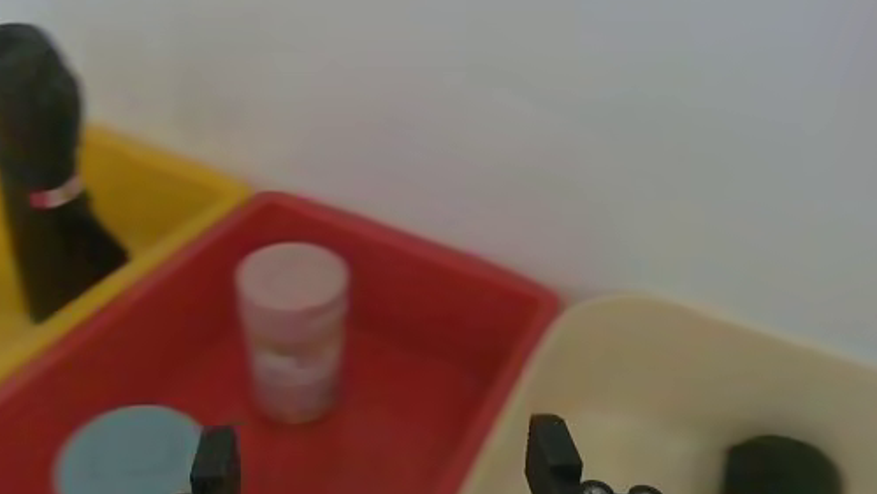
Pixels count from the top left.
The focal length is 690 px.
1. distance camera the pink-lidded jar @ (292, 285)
0.310 m.
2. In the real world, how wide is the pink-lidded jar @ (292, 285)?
0.045 m.
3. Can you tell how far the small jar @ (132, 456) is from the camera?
0.231 m.
